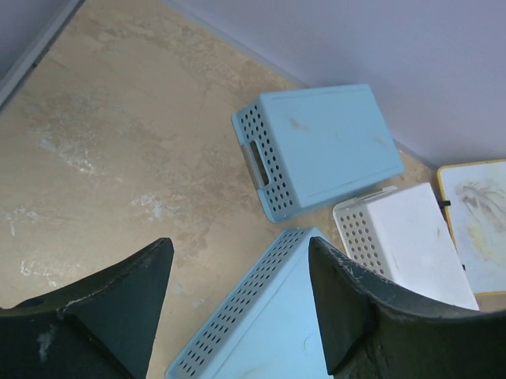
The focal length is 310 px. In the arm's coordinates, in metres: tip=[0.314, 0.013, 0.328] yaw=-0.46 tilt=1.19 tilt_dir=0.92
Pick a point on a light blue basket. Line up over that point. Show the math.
Light blue basket: pixel (319, 146)
Where the gripper would land: (147, 275)
Error right in the picture ≈ 0.236 m
Error up in the picture ≈ 0.205 m
Picture right, in the arm's axes = (cos(yaw), sin(yaw)) = (cos(-0.46), sin(-0.46)) = (0.896, -0.444)
Picture up, in the arm's axes = (-sin(yaw), cos(yaw)) = (0.444, 0.896)
Move = error right × picture right + error up × picture up = 0.236 × (0.896, -0.444) + 0.205 × (0.444, 0.896) = (0.302, 0.079) m
Goal = tip + move = (0.314, 0.013) + (0.302, 0.079) = (0.616, 0.092) m
Length of the move = √(0.302² + 0.079²) = 0.312 m
Lined up before moving (within 0.02 m)? 0.312 ≥ 0.02, so no
